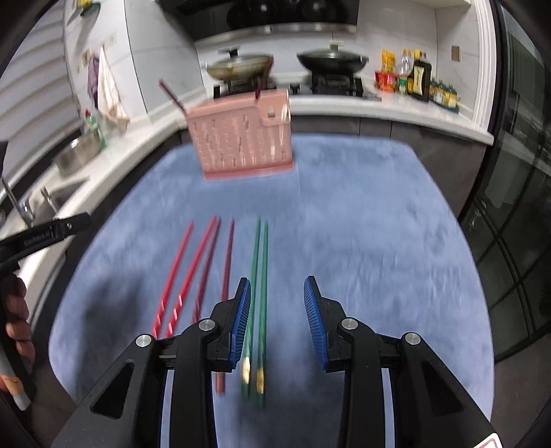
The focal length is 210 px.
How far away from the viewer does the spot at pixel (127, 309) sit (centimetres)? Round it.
23 centimetres
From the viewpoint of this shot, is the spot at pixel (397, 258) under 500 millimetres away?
Yes
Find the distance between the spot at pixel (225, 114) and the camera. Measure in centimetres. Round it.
31 centimetres
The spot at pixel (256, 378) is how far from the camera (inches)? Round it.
7 inches
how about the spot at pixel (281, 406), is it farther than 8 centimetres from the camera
Yes
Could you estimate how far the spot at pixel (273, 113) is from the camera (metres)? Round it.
0.36 metres
